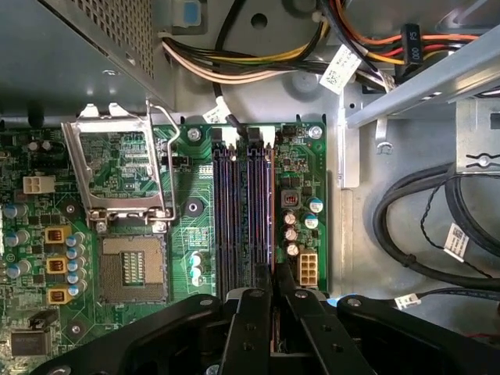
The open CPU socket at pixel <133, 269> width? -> Somewhere near 4.0 cm.
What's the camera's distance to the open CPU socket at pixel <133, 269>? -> Looks like 18.6 cm.
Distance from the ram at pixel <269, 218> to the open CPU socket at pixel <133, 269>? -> Best guess: 8.9 cm.
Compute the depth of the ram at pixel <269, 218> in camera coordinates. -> Estimated at 17.1 cm.
